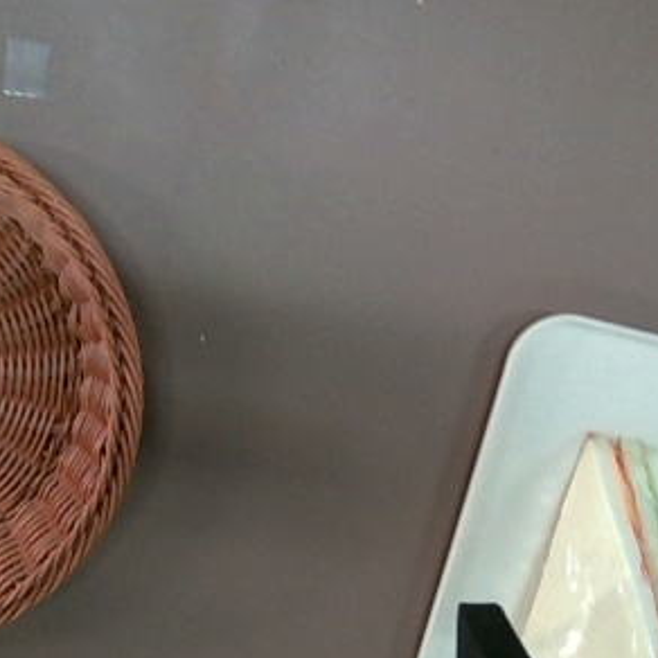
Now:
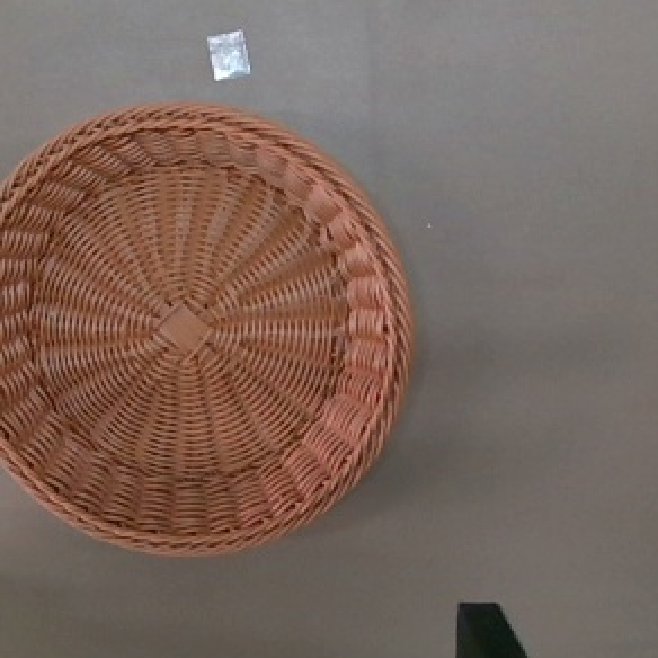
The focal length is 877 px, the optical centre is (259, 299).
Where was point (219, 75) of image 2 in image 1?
[10, 88]
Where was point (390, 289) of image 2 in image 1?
[121, 407]
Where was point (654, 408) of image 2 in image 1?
[388, 610]
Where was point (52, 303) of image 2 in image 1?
out of view
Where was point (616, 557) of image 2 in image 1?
out of view
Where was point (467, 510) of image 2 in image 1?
out of view
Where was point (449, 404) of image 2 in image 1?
[166, 543]
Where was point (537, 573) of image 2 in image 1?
out of view
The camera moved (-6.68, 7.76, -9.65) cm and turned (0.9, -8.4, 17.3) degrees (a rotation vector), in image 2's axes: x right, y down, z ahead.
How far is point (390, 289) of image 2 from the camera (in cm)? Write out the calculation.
In image 1: (121, 407)
Lens distortion: small
Corrected for the turn = (121, 407) rotated by (-0.9, 8.4, -17.3) degrees = (289, 436)
Shift in y = 436 - 289 = 147 px
Pixels from centre = 436 - 299 = 137 px
Depth = (focal length * move down - pixels from centre * move ahead) / shift = (877 * 7.76 - 137 * (-9.65)) / 147 = (6805.52 - (-1322.05)) / 147 = 8127.57 / 147 = 55.3 cm
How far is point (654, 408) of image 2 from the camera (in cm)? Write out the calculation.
In image 1: (388, 610)
Lens distortion: small
Corrected for the turn = (388, 610) rotated by (-0.9, 8.4, -17.3) degrees = (617, 564)
Shift in y = 564 - 408 = 156 px
Pixels from centre = 564 - 299 = 265 px
Depth = (focal length * move down - pixels from centre * move ahead) / shift = (877 * 7.76 - 265 * (-9.65)) / 156 = (6805.52 - (-2557.25)) / 156 = 9362.77 / 156 = 60.0 cm
